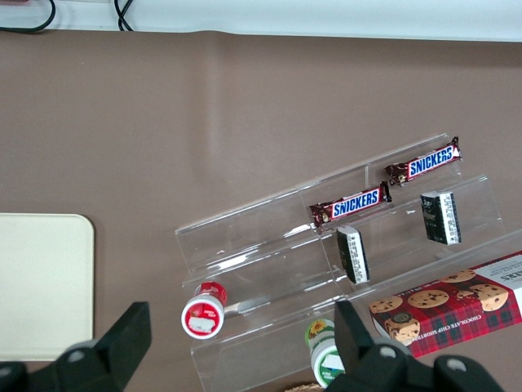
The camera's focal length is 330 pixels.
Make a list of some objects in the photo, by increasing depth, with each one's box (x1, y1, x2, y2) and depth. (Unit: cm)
white bottle: [305, 318, 344, 388]; 34.0 cm
white bottle: [181, 282, 227, 340]; 40.3 cm
chocolate candy bar: [337, 226, 369, 284]; 43.7 cm
chocolate candy bar: [421, 192, 462, 245]; 44.8 cm
chocolate candy bar: [310, 182, 392, 228]; 49.6 cm
chocolate candy bar: [385, 136, 462, 186]; 52.8 cm
clear plastic organizer: [176, 135, 493, 392]; 58.7 cm
clear plastic organizer: [321, 176, 506, 295]; 59.5 cm

